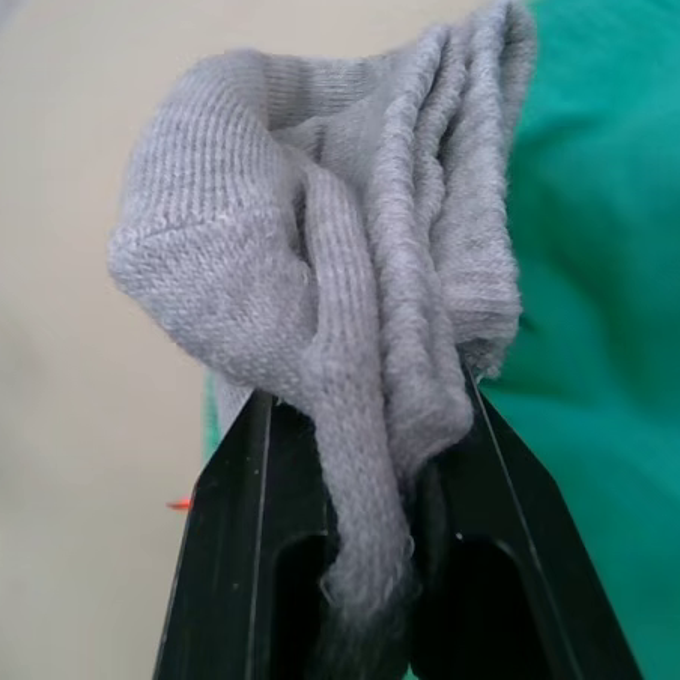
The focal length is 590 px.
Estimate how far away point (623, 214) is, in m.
0.138
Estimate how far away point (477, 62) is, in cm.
8.8
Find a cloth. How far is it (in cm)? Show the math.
Position in the image: (312, 235)
Edge pixels: (158, 322), (509, 342)
Size in pixels = √((509 − 158)² + (342 − 322)²) = 352 px
True size ≈ 4.3 cm
Depth = focal length × true size ÷ size in pixels = 590 × 4.3 ÷ 352 = 7.2 cm
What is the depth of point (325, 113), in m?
0.106
